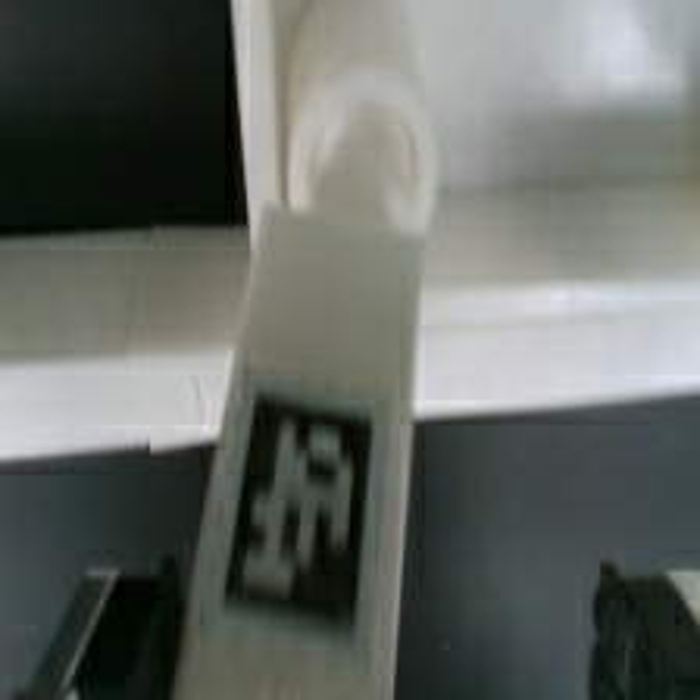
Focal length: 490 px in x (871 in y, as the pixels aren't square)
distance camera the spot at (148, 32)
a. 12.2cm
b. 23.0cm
a.
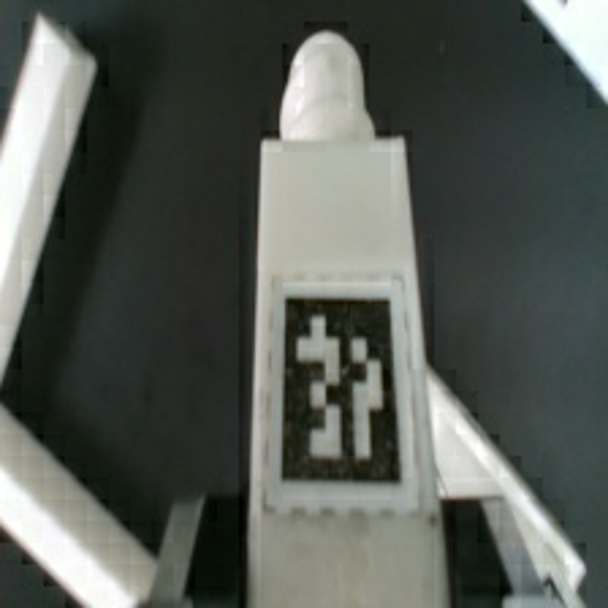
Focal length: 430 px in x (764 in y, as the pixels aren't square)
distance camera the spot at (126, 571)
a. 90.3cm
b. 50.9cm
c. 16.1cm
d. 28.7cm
d.
